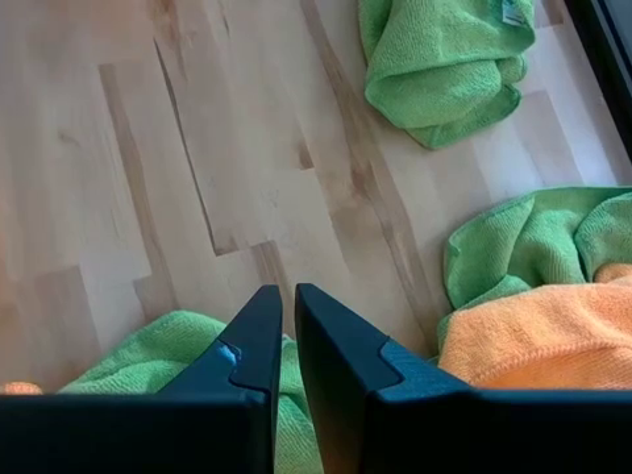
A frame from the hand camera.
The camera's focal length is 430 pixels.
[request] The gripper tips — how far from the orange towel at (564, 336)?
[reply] It measures 22.4 centimetres.
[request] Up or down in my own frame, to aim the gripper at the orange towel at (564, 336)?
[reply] For pointing at the orange towel at (564, 336), the required vertical shift in the gripper's own frame is down.
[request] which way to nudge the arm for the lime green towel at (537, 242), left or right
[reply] My answer: right.
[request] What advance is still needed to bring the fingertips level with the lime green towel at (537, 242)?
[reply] About 19.2 centimetres along the axis.
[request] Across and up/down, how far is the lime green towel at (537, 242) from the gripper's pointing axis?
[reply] Go 19.5 centimetres to the right and 5.9 centimetres down.
